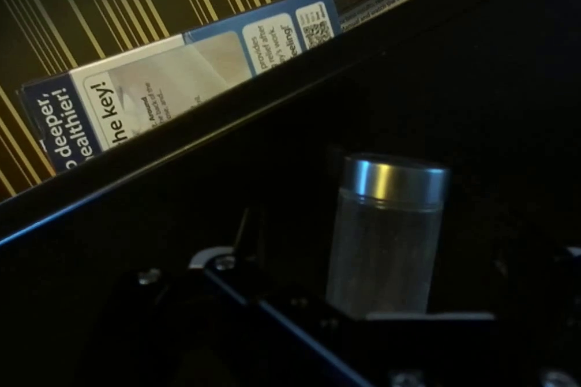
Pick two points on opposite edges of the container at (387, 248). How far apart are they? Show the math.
Actual size ≈ 4.1 cm
Edge pixels: (333, 230), (437, 246)
Size in pixels = √((437 - 333)² + (246 - 230)²) = 105 px
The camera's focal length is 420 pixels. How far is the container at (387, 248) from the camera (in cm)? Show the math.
Distance from the camera = focal length × actual size / size in pixels = 420 × 4.1 / 105 = 16.4 cm
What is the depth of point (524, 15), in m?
0.192
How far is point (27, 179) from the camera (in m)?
0.370
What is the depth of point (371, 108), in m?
0.192
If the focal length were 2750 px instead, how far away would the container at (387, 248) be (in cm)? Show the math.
Distance from the camera = focal length × actual size / size in pixels = 2750 × 4.1 / 105 = 107.4 cm
